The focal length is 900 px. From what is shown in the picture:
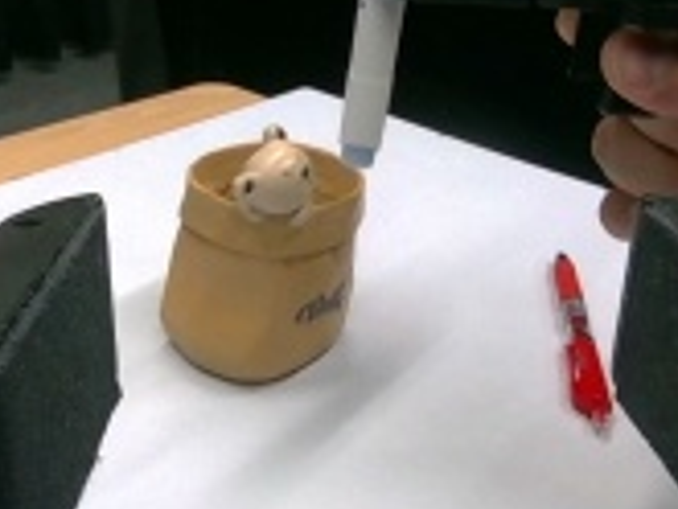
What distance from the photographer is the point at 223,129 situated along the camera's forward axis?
63.2cm

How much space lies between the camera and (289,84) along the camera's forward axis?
4.891 ft

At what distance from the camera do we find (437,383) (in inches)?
15.08

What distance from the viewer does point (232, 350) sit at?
0.36m

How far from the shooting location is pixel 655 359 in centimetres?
11.2

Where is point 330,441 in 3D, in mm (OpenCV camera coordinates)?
(-4, 73, 343)

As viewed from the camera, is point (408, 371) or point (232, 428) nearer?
point (232, 428)

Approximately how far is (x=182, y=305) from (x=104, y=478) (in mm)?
81

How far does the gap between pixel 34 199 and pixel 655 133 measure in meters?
0.35

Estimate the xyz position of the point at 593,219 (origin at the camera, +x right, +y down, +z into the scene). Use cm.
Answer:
(15.4, -2.1, 55.2)

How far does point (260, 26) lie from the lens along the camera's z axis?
149.8cm

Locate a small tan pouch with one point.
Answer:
(260,285)

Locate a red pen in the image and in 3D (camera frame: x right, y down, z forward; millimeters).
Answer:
(577, 342), at (107, 40, 406)

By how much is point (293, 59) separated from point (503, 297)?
1.08 metres

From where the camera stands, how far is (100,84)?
103.97 inches

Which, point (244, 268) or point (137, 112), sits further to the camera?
point (137, 112)

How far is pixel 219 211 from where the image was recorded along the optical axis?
34.0 centimetres

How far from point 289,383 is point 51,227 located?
27.9cm

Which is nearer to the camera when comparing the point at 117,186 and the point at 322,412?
the point at 322,412
